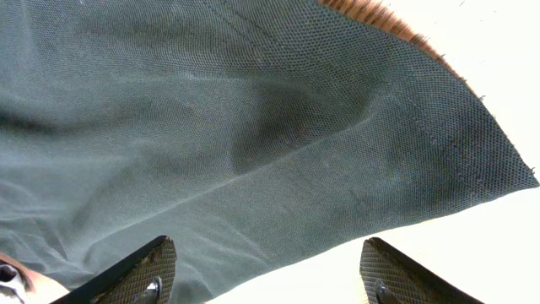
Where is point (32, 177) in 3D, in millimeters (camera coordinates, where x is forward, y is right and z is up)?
(241, -209, -24)

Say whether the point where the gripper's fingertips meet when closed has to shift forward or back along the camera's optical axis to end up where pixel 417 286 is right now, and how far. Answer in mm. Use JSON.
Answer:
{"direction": "back", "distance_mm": 33}

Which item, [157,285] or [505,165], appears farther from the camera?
[505,165]

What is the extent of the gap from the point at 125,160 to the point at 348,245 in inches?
6.28

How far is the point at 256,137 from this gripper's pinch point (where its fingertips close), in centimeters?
6.0

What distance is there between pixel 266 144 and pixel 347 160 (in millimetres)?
40

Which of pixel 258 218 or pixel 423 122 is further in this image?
pixel 258 218

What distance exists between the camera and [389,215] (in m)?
0.14

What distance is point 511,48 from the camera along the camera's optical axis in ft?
0.28

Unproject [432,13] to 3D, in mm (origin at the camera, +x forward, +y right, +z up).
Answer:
(86, 52, 44)

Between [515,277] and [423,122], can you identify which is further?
[515,277]

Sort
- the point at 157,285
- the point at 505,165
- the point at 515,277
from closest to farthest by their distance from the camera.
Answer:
the point at 157,285, the point at 505,165, the point at 515,277

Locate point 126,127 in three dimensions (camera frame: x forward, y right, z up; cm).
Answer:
(16.2, -8.4, 1.4)

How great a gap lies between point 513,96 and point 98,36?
170 mm

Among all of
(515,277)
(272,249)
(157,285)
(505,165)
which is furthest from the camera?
(272,249)

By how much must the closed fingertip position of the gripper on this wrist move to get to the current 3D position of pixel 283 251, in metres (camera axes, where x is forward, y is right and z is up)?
(0.110, 0.012, -0.040)

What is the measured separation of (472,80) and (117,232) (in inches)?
12.14

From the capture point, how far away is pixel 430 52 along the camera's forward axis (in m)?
0.09

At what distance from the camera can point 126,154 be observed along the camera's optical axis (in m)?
0.18

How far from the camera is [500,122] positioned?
10.1 cm

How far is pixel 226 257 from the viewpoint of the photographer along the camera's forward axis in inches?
9.42

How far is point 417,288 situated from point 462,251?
0.391ft

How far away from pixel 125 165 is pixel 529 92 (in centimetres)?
21.5

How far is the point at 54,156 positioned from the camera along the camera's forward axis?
0.20 metres

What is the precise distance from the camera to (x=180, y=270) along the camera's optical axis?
292mm

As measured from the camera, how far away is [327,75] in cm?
10.6

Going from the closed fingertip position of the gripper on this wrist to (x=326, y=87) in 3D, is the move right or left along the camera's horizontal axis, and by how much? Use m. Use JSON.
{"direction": "right", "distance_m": 0.024}
